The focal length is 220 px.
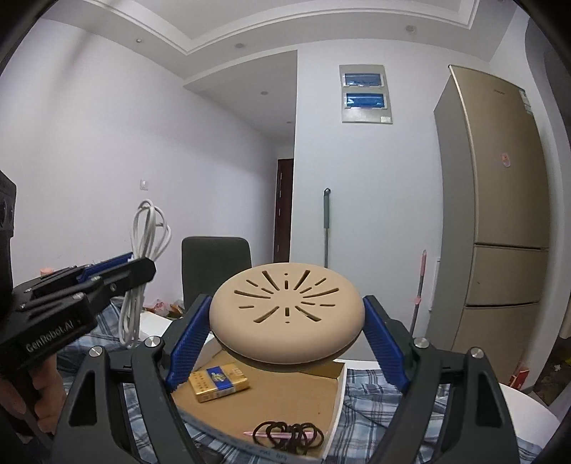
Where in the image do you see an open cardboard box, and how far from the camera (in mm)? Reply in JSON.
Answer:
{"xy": [285, 399], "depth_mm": 264}

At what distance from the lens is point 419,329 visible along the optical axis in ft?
3.71

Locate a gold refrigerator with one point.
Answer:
(500,221)

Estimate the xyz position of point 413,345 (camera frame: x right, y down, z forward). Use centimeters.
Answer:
(5.0, 4.1, 6.7)

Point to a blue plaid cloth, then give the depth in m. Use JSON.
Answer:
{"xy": [370, 399], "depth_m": 0.248}

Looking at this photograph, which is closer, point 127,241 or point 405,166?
point 405,166

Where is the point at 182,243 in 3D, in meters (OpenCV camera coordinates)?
(-0.503, 0.023, 1.004)

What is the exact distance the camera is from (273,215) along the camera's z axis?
4.24 meters

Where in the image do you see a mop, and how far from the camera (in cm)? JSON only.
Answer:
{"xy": [326, 228], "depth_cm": 130.4}

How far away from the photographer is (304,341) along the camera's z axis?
0.08 metres

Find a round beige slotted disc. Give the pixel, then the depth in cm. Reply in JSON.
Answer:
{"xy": [286, 314], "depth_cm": 9.8}

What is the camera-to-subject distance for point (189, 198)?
2.17m

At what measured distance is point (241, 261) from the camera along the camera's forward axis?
105.3cm

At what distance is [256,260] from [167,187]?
6.973 feet

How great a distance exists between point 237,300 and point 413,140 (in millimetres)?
1424

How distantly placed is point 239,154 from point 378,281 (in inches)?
102.40

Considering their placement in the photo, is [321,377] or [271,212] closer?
[321,377]

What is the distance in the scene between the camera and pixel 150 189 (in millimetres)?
1665

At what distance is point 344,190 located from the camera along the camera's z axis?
1276 millimetres

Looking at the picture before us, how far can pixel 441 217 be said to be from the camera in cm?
106.0

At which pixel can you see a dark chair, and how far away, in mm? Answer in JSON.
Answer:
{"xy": [215, 271], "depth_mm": 1032}

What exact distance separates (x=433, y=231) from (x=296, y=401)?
1.23m
